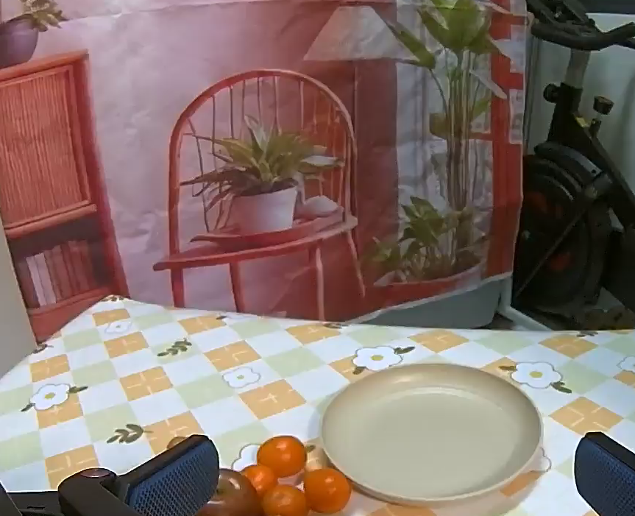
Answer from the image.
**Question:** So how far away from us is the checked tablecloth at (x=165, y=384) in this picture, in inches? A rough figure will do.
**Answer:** 24in.

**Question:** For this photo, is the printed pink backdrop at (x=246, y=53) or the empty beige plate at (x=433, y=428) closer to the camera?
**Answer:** The empty beige plate.

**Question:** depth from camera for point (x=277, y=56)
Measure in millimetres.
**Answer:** 1054mm.

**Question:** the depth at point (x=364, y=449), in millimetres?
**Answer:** 468mm.

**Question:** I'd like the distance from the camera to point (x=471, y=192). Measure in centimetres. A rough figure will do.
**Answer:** 137cm.

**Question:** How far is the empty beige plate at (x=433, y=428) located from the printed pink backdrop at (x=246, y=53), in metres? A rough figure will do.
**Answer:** 0.82m.

